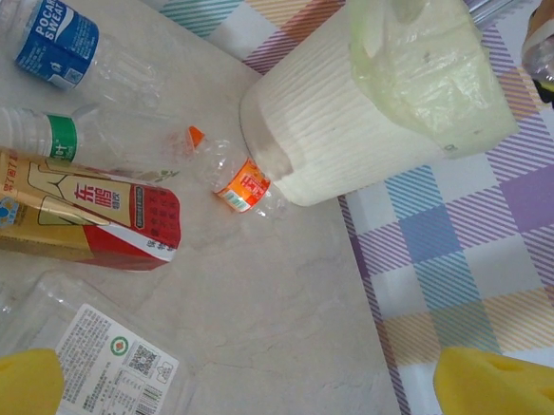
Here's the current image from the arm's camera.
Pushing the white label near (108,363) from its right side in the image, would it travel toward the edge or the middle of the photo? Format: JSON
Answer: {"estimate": "the edge"}
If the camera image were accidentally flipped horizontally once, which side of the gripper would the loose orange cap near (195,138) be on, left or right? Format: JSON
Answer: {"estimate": "right"}
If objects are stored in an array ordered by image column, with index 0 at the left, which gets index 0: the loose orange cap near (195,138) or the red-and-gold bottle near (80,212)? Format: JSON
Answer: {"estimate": "the red-and-gold bottle"}
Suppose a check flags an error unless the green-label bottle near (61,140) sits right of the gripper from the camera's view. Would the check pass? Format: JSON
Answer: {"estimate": "no"}
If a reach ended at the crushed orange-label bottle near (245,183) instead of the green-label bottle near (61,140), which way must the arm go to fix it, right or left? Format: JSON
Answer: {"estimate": "left"}
